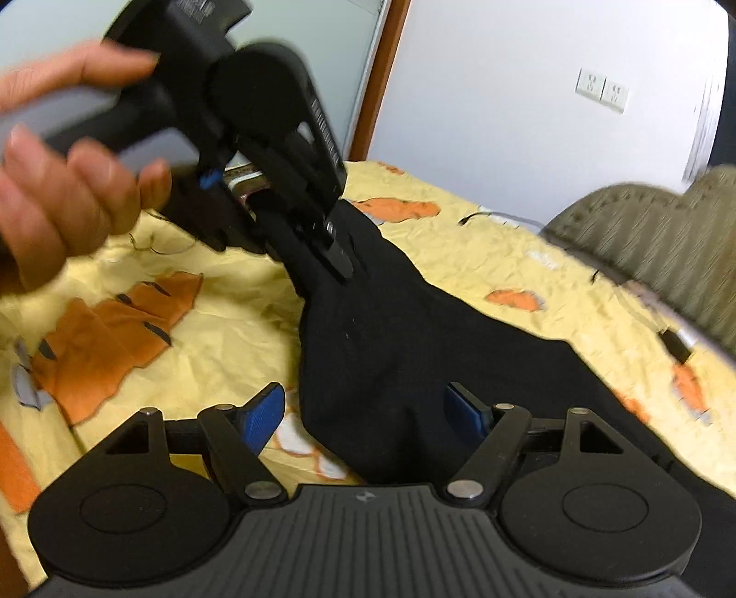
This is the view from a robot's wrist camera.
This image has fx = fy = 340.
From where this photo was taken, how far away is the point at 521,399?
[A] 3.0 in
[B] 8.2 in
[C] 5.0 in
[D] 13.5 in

[B]

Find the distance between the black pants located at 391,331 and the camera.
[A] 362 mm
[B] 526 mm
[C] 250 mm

[C]

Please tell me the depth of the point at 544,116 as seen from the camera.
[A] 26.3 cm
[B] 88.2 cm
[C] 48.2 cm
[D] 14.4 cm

[B]

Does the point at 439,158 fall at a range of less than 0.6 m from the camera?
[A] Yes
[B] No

[B]

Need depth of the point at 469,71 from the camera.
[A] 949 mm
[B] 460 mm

[A]

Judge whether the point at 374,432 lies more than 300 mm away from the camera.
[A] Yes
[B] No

[B]

